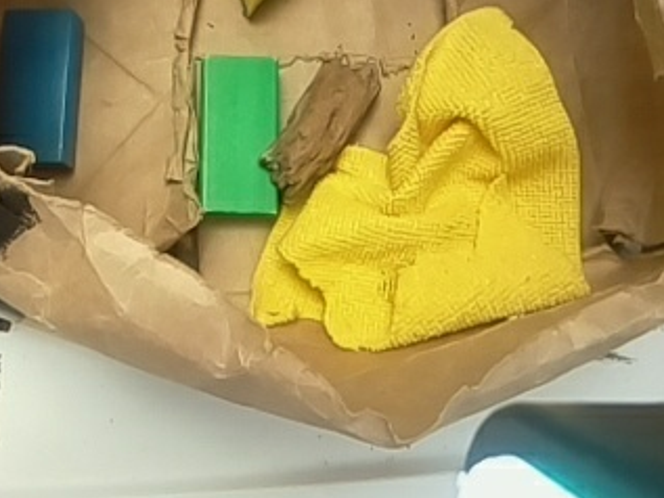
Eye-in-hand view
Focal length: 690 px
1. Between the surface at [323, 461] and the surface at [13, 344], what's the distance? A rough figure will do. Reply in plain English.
About 13 cm, straight-line.
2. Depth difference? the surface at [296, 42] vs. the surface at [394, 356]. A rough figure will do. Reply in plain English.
5 cm more distance.
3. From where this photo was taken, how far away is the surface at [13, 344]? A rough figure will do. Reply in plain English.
The depth is 25 cm.
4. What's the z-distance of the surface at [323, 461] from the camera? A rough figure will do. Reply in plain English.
Roughly 27 cm.
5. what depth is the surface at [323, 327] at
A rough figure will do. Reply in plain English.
Estimated at 26 cm.
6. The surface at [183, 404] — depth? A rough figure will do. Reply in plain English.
Its depth is about 26 cm.
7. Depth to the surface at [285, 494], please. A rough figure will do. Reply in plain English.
27 cm from the camera.
